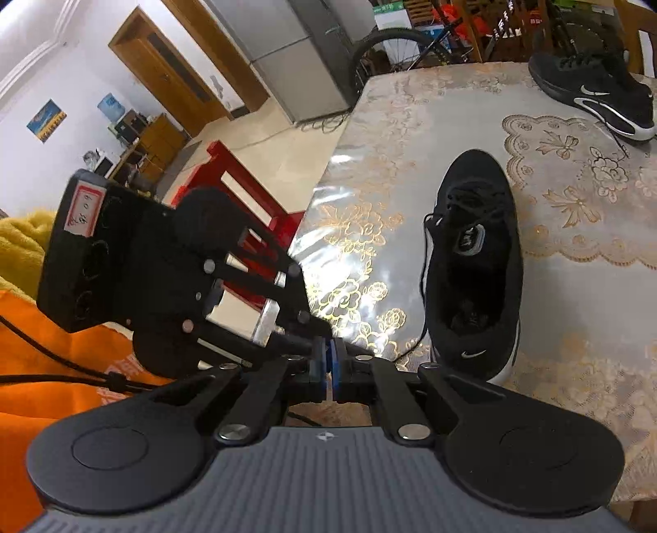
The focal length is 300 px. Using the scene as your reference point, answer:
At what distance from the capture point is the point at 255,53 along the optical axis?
1.724 meters

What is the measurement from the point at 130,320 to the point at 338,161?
0.483 meters

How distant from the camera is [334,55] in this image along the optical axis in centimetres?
174.4

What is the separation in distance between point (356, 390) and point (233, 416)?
3.9 cm

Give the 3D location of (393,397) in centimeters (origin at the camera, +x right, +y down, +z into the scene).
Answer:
(1.6, 3.1, 6.8)

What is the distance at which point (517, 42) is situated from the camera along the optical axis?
0.973 m

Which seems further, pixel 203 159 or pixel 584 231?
pixel 203 159

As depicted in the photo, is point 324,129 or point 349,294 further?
point 324,129

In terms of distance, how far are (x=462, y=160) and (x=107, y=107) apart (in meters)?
4.047

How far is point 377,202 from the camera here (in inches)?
18.08

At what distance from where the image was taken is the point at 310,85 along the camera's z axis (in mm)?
1896

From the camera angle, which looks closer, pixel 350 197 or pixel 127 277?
pixel 127 277

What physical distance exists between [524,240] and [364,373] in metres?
0.331

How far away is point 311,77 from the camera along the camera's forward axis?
1.830 metres

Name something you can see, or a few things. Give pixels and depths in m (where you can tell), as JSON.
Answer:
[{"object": "bench", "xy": [583, 263], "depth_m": 0.266}, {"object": "red chair", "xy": [246, 193]}, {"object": "thin black lace", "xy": [425, 263]}, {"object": "black shoe", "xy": [472, 271], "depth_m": 0.235}]

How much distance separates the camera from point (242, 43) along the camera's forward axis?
1.655 meters

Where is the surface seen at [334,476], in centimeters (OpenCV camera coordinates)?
(0.1, 3.6, 4.4)

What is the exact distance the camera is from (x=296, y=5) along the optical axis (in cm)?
138.6
